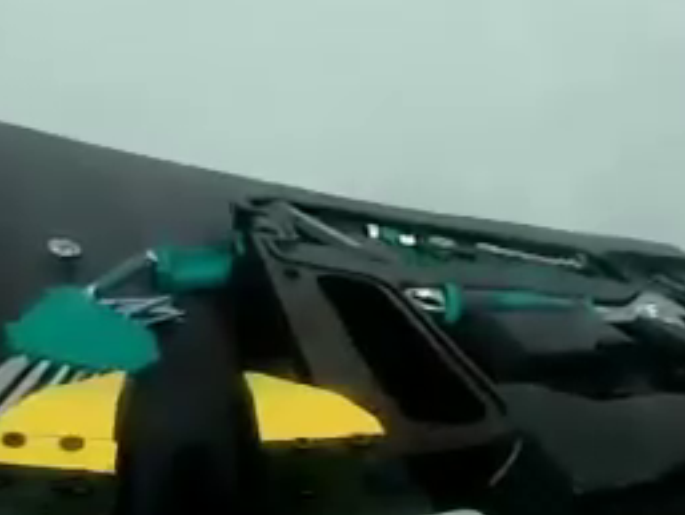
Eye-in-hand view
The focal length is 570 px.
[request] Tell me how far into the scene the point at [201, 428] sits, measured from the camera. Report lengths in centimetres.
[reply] 15.0
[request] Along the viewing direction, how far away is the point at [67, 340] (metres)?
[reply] 0.151
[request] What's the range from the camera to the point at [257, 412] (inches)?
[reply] 4.1
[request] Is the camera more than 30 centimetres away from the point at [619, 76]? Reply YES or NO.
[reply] YES
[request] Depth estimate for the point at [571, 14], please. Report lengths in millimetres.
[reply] 661
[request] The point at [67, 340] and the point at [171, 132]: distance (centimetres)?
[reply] 47.9
